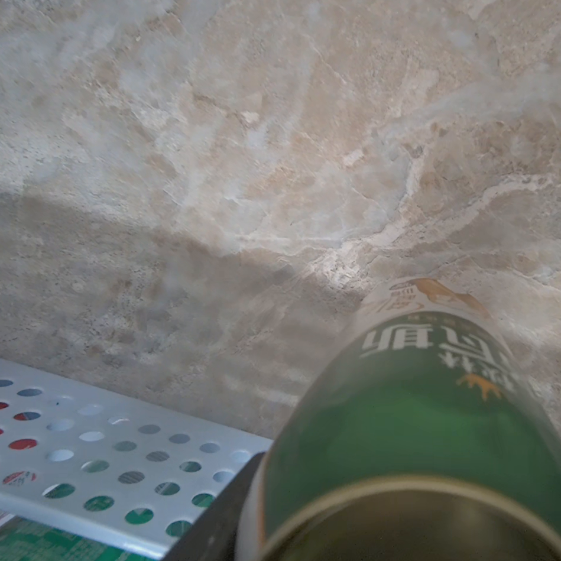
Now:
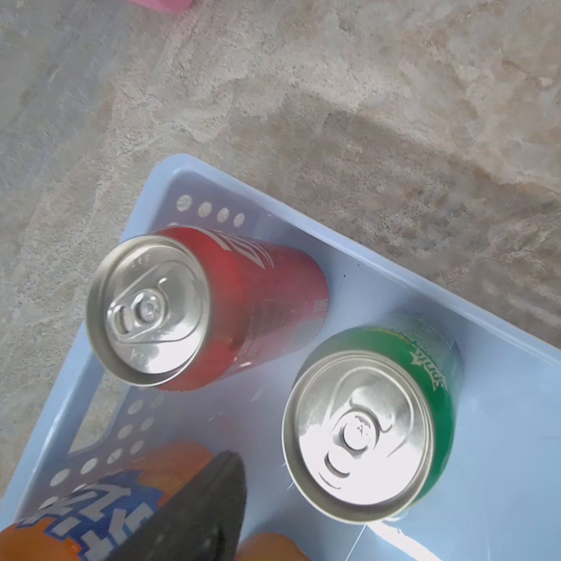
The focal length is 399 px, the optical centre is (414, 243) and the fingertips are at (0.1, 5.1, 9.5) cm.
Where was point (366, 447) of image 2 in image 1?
out of view
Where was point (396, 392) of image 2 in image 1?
out of view
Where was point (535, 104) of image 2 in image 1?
[244, 149]
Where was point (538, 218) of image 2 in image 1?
[272, 291]
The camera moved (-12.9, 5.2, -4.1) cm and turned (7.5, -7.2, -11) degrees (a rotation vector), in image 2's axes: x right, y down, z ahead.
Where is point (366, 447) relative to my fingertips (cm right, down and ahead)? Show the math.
Match in image 1: out of view, so can't triangulate
Depth ≈ 14.0 cm
Right of the camera ≈ -1.7 cm
Down from the camera ≈ 6.6 cm
From the fingertips = (right, down, depth) - fingertips = (-1.7, 6.6, 14.0) - (0.1, 5.1, 9.5) = (-1.8, 1.5, 4.5) cm
Between the fingers? no
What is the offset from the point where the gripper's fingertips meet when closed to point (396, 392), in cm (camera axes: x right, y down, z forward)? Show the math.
Match in image 1: out of view, so can't triangulate
Depth ≈ 13.9 cm
Right of the camera ≈ -0.6 cm
Down from the camera ≈ 4.8 cm
From the fingertips = (right, down, depth) - fingertips = (-0.6, 4.8, 13.9) - (0.1, 5.1, 9.5) = (-0.7, -0.3, 4.4) cm
Between the fingers? no
